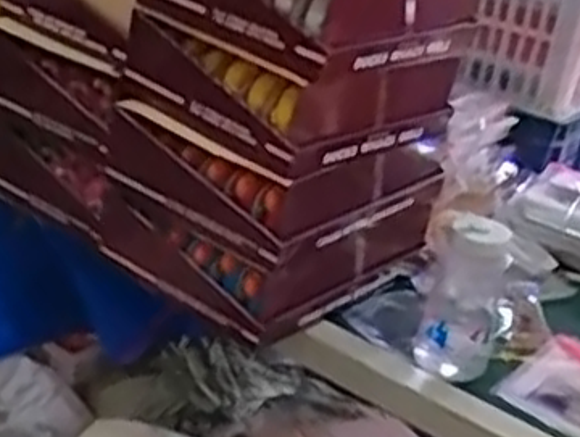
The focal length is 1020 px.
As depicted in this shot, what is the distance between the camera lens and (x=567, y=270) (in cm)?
153.0

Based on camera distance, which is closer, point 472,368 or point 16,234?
point 472,368

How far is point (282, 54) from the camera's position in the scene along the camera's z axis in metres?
1.092

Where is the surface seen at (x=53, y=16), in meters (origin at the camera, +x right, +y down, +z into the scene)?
(-0.318, -0.272, 1.355)

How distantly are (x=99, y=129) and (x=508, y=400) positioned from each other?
1.991 feet

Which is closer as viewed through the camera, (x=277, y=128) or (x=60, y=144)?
(x=277, y=128)

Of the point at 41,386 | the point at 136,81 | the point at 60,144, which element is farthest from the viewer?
the point at 41,386

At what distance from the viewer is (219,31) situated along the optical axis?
115.4 cm

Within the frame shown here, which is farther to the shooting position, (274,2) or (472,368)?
(472,368)

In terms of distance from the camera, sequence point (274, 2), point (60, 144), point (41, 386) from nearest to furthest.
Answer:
1. point (274, 2)
2. point (60, 144)
3. point (41, 386)

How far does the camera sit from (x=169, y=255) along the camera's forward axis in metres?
1.262

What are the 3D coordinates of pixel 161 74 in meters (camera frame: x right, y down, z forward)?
(-0.154, -0.172, 1.219)

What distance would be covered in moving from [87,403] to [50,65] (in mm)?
599

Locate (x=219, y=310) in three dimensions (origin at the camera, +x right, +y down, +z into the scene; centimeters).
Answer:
(-8.4, 11.0, 121.7)

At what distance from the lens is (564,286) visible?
1517 millimetres

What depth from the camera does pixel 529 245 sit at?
1549 mm

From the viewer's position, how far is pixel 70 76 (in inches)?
53.16

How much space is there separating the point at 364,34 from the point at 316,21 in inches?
7.38

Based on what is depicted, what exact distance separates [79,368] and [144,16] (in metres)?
0.714

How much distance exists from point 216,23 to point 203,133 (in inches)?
4.94

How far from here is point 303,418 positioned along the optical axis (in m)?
1.653

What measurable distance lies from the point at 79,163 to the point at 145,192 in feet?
0.487

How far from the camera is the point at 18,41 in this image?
4.629 feet
